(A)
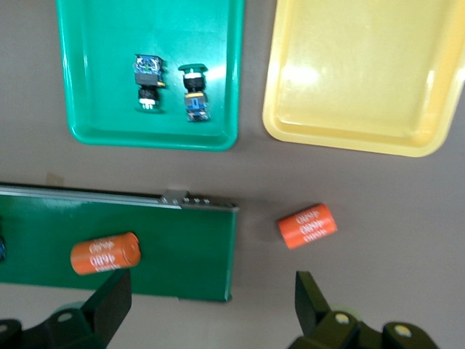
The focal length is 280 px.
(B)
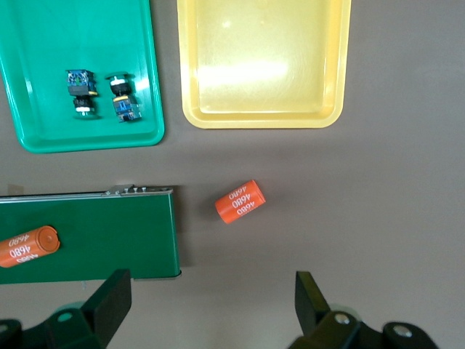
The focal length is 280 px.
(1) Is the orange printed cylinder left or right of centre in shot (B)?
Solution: left
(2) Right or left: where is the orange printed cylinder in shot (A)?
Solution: right
